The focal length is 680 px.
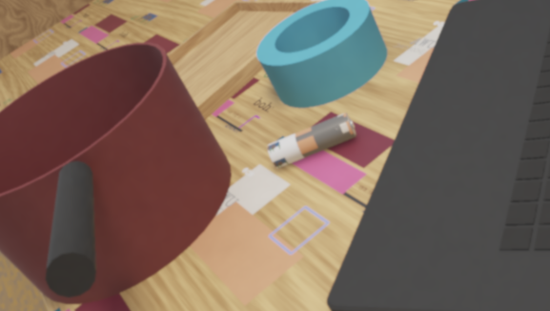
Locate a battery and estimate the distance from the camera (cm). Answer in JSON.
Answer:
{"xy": [312, 140], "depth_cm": 54.3}

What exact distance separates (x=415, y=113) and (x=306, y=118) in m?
0.12

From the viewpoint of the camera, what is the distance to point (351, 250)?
1.409 ft

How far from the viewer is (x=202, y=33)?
0.86 metres

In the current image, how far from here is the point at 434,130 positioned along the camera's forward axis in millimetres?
488

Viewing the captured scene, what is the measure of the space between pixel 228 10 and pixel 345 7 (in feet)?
0.92

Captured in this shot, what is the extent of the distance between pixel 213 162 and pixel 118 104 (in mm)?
148

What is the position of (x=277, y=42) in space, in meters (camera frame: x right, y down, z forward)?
(0.003, -0.108, 0.651)

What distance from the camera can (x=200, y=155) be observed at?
1.782 feet

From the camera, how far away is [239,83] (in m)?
0.71

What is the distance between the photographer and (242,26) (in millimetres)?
847

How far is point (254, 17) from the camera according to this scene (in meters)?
0.85

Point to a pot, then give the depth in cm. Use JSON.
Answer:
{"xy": [130, 169], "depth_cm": 48.9}

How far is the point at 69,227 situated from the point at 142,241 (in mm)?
171

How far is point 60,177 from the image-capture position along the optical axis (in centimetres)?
44.5

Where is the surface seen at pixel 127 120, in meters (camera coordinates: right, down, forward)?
(-0.103, -0.024, 0.482)
